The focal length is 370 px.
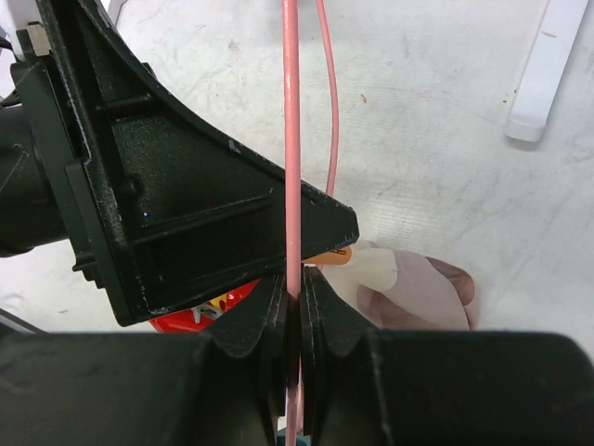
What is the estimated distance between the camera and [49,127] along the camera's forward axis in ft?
0.376

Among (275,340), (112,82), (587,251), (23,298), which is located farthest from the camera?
(23,298)

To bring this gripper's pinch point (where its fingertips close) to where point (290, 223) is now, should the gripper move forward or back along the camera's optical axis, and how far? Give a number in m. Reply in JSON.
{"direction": "back", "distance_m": 0.043}

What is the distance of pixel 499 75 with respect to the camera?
13.71 inches

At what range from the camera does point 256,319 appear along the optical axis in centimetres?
8.7

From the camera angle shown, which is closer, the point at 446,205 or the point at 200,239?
the point at 200,239

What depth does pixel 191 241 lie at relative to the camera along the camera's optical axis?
119mm

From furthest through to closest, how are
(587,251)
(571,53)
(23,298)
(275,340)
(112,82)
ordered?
1. (23,298)
2. (571,53)
3. (587,251)
4. (112,82)
5. (275,340)

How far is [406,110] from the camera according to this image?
37.6 centimetres

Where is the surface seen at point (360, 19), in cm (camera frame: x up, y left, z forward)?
(22.7, -7.4, 40.7)

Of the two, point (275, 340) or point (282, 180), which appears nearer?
point (275, 340)

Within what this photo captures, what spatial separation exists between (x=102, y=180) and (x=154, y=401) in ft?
0.286

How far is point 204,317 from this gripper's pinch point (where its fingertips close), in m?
0.278

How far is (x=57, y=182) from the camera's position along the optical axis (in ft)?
0.380

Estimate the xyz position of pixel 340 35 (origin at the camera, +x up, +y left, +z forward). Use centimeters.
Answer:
(21.1, -5.1, 41.3)

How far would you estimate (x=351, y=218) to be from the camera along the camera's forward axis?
0.137m

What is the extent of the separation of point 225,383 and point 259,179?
0.301 feet

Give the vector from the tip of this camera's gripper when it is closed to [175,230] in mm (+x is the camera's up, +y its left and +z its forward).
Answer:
(16, 34, -36)

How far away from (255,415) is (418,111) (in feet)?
1.211

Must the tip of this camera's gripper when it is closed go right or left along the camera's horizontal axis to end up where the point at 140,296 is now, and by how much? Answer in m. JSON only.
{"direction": "left", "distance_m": 0.043}

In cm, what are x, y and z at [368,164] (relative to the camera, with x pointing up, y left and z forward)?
(5.9, -7.7, 38.3)

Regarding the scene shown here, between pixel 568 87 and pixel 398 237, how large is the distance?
0.202 m

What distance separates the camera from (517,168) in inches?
13.12

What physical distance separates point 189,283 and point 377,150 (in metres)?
0.303

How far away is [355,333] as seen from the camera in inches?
3.06

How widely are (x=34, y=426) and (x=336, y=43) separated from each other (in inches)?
17.66
